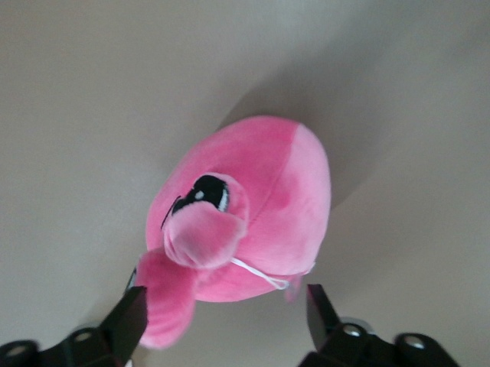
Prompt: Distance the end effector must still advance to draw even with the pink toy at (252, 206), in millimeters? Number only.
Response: 31

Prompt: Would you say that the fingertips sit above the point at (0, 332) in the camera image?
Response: yes

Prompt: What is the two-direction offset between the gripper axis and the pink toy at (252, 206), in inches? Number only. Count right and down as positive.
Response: [+0.6, -1.7]

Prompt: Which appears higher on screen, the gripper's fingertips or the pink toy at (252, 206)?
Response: the pink toy at (252, 206)

